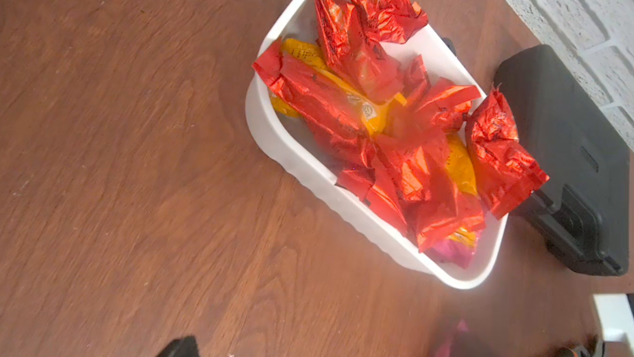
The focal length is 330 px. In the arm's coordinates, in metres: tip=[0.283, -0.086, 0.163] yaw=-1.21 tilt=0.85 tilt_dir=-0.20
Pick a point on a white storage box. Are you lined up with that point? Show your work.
White storage box: pixel (296, 155)
Going straight down, the gripper lands at: (207, 283)
Gap right in the picture ~ 0.036 m
Gap up in the picture ~ 0.075 m
Picture right, in the arm's axes = (cos(yaw), sin(yaw)) = (cos(-1.21), sin(-1.21)) = (0.353, -0.936)
Picture up, in the arm's axes = (-sin(yaw), cos(yaw)) = (0.936, 0.353)
Move = gap right * picture right + gap up * picture up = 0.036 * (0.353, -0.936) + 0.075 * (0.936, 0.353) = (0.083, -0.007) m
New position = tip + move = (0.283, -0.086) + (0.083, -0.007) = (0.366, -0.093) m
Distance to move = sqrt(0.083**2 + (-0.007)**2) = 0.083 m
Lined up (within 0.02 m)? 0.083 >= 0.02, so no
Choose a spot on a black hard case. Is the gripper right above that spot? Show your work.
Black hard case: pixel (568, 160)
Going straight down, the gripper lands at: (207, 283)
Gap right in the picture ~ 0.370 m
Gap up in the picture ~ 0.105 m
Picture right, in the arm's axes = (cos(yaw), sin(yaw)) = (cos(-1.21), sin(-1.21)) = (0.353, -0.936)
Picture up, in the arm's axes = (-sin(yaw), cos(yaw)) = (0.936, 0.353)
Move = gap right * picture right + gap up * picture up = 0.370 * (0.353, -0.936) + 0.105 * (0.936, 0.353) = (0.229, -0.309) m
New position = tip + move = (0.283, -0.086) + (0.229, -0.309) = (0.512, -0.395) m
Distance to move = sqrt(0.229**2 + (-0.309)**2) = 0.385 m
Lined up (within 0.02 m)? 0.385 >= 0.02, so no
